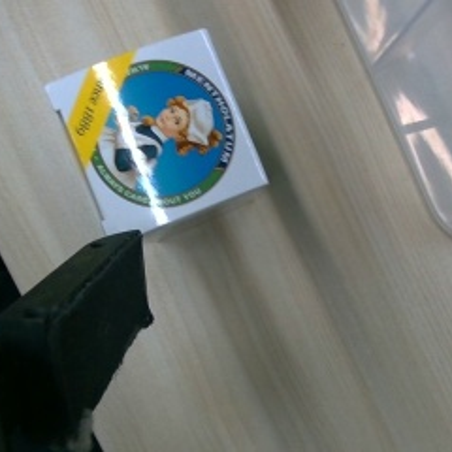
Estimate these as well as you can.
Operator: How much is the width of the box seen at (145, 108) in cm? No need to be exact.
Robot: About 4cm.
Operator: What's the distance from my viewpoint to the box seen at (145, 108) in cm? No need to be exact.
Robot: About 10cm.
